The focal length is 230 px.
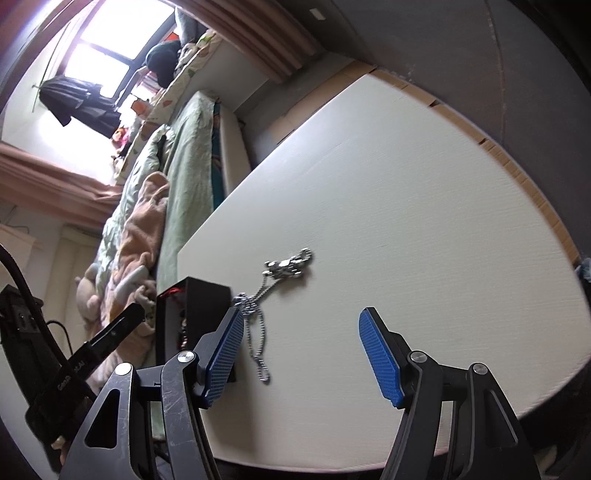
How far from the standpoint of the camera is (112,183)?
1.505 meters

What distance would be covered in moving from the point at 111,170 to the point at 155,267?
204.4cm

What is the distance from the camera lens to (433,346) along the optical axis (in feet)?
0.385

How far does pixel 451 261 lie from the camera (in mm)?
124

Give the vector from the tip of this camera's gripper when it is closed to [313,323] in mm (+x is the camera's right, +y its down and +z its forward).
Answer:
(11, 20, 53)

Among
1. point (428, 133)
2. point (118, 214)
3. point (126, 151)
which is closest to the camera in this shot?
point (428, 133)

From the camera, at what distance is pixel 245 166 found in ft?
3.120

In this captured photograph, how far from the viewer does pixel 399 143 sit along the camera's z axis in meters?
0.169

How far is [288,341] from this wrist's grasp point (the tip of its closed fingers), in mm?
76

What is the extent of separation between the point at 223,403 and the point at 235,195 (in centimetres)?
28.2

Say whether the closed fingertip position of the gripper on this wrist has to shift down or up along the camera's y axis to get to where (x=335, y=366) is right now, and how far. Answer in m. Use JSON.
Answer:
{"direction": "down", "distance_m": 0.049}

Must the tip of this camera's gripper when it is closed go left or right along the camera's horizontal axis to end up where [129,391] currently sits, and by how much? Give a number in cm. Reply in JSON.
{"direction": "left", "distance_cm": 5.8}

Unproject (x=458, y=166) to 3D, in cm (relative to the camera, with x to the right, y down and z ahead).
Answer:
(11.9, -6.6, 13.1)

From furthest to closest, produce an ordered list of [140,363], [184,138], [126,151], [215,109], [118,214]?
[126,151]
[215,109]
[118,214]
[184,138]
[140,363]

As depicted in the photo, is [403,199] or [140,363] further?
[140,363]

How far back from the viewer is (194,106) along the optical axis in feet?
3.091

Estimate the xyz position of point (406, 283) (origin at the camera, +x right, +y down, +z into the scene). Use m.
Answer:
(0.073, 0.020, 0.143)

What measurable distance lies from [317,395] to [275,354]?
0.187 feet

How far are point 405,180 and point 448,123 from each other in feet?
0.237

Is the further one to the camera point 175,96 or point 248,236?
point 175,96

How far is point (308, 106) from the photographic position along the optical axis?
1.038m

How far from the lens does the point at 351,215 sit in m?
0.186

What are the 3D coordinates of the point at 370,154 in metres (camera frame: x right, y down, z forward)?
(0.065, -0.091, 0.187)

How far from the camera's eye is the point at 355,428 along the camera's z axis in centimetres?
12.8

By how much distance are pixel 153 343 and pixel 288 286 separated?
0.399 metres

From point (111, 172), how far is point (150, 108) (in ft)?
2.671

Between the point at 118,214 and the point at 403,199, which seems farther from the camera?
the point at 118,214
